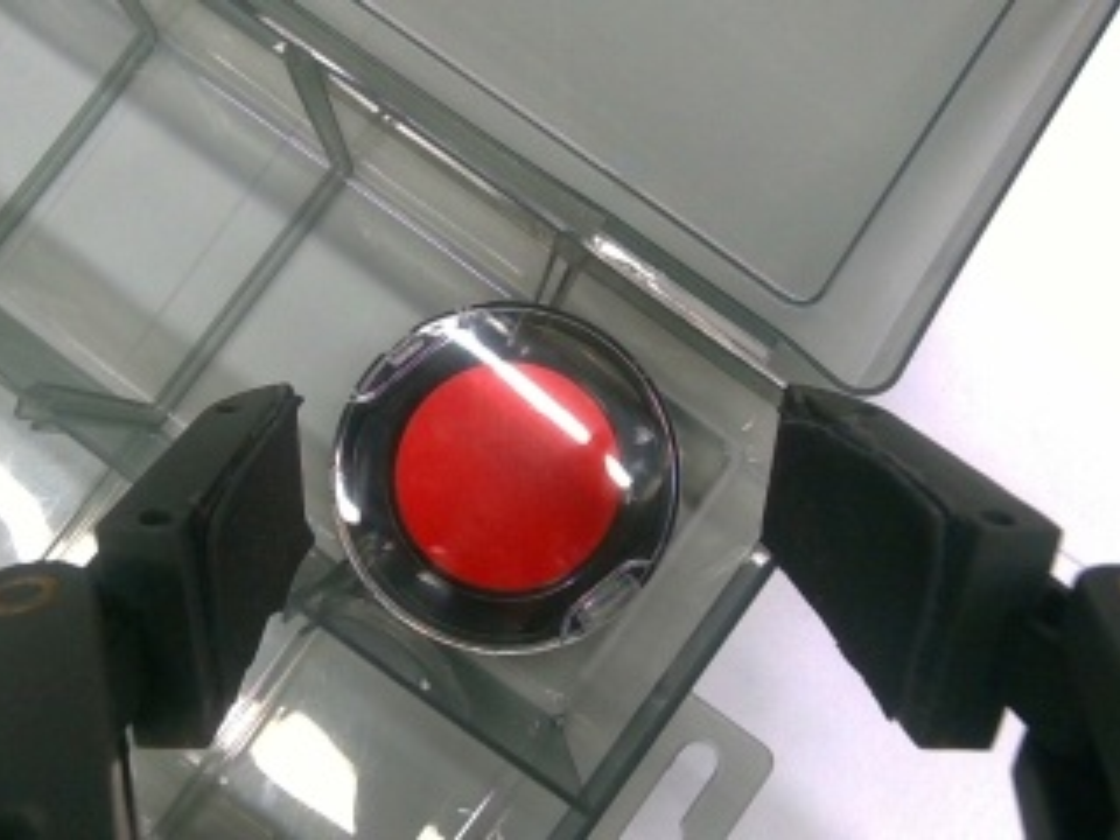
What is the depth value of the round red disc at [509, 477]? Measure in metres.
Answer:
0.132m
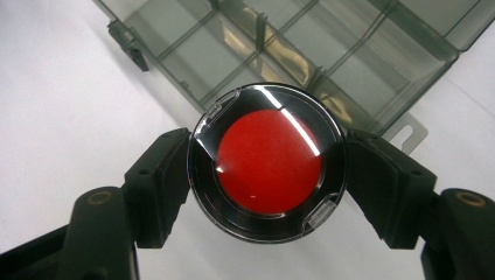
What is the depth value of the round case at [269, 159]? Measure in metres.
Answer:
0.090m
